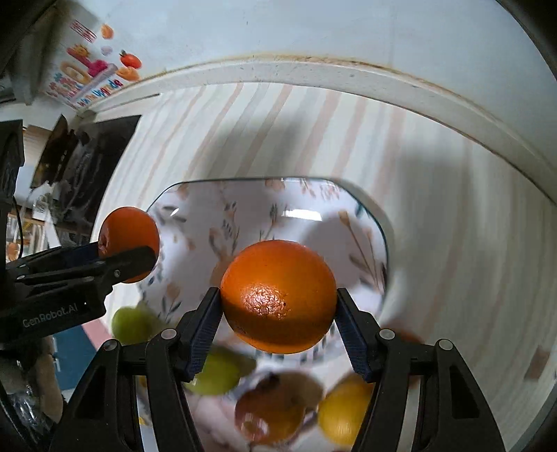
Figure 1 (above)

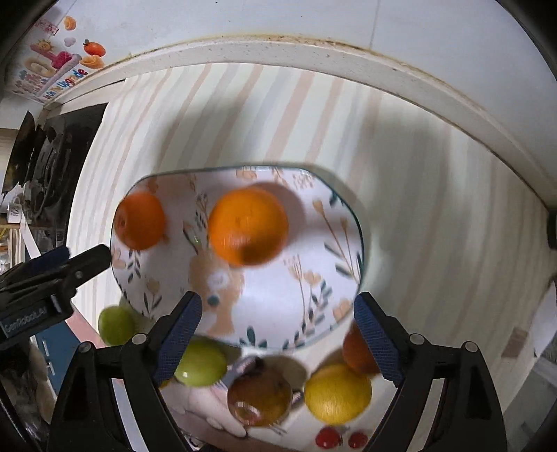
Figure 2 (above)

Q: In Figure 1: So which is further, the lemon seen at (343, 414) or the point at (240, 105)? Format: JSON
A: {"value": "point at (240, 105)"}
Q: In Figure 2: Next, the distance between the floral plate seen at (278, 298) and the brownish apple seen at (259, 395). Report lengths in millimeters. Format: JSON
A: {"value_mm": 94}
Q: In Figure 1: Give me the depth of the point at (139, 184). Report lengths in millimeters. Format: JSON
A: {"value_mm": 288}
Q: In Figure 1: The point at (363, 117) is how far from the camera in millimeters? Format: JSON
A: {"value_mm": 201}
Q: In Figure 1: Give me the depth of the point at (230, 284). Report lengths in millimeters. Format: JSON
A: {"value_mm": 97}
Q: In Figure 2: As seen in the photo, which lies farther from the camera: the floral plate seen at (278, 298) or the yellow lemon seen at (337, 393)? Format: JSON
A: {"value": "floral plate"}
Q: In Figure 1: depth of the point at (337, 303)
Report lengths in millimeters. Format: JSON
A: {"value_mm": 99}
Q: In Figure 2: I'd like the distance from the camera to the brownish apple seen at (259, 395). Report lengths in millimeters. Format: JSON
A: {"value_mm": 152}
